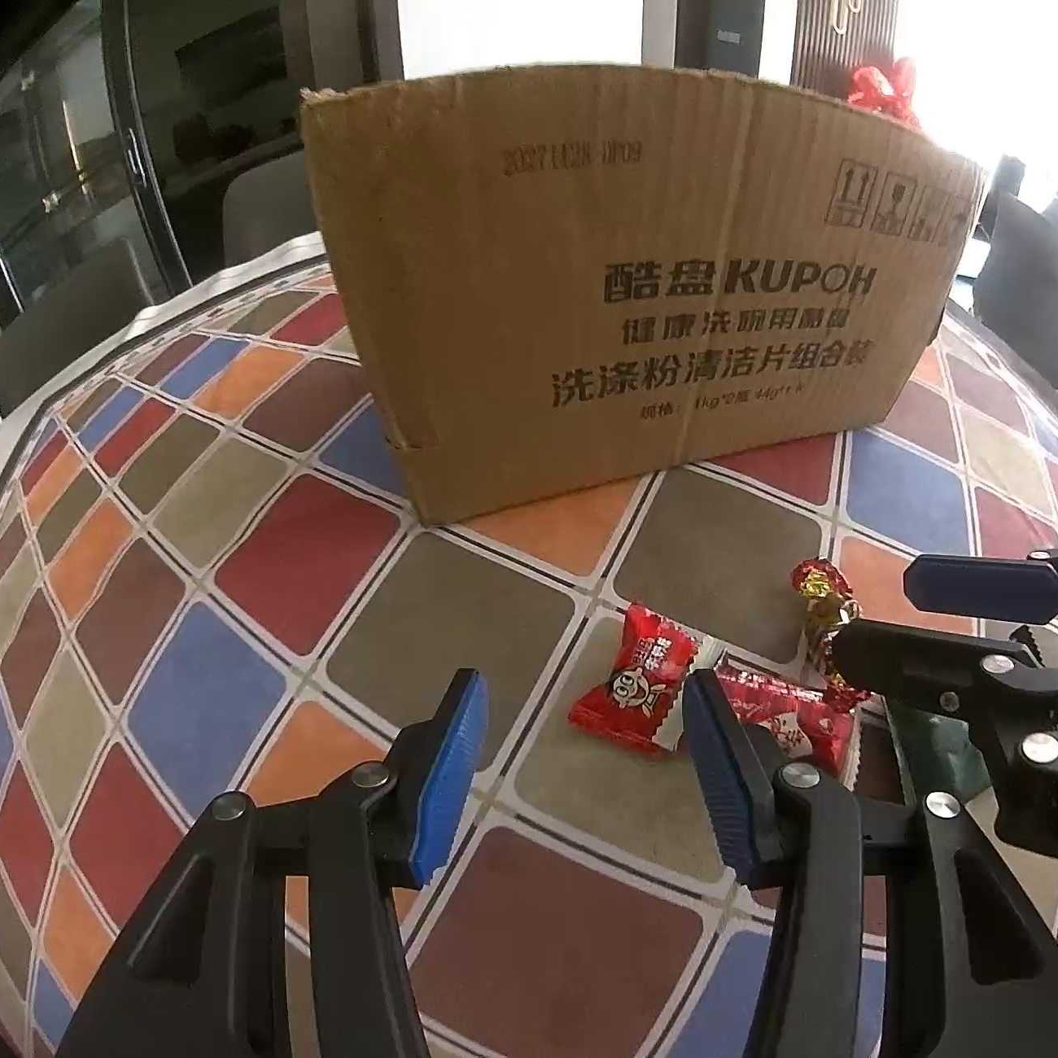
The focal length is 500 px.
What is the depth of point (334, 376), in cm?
24.5
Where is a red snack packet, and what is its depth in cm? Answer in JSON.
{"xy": [629, 710], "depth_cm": 13.4}
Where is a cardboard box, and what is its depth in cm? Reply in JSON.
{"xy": [592, 273], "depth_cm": 11.4}
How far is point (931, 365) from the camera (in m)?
0.262
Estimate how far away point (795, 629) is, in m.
0.159
